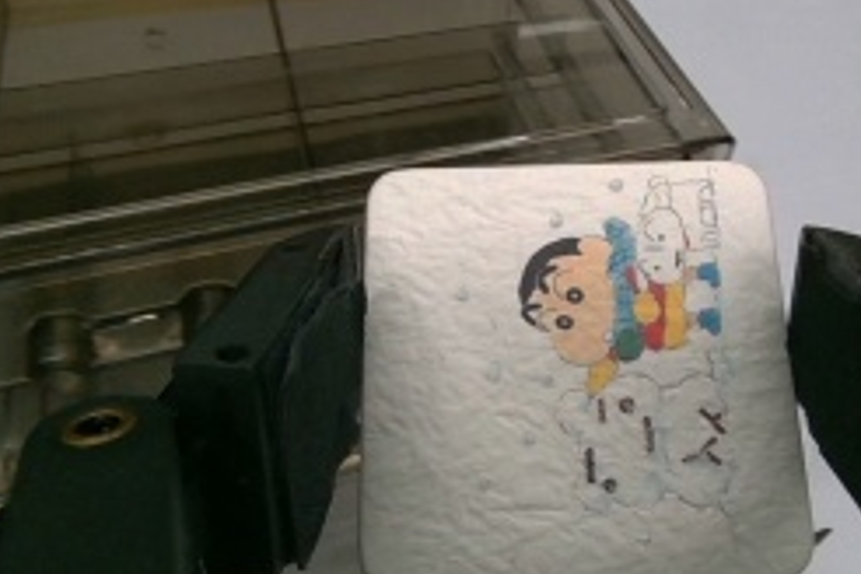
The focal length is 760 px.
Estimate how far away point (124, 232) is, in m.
0.127
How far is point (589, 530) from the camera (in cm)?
8.9
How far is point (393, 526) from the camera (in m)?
0.089
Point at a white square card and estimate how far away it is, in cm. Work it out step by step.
Location: (582, 372)
Edges: (366, 382), (789, 373)
Span in pixels = √((789 - 366)² + (382 - 373)²) = 423 px
Physical span ≈ 5.3 cm
Depth = focal length × physical span / span in pixels = 760 × 5.3 / 423 = 9.5 cm
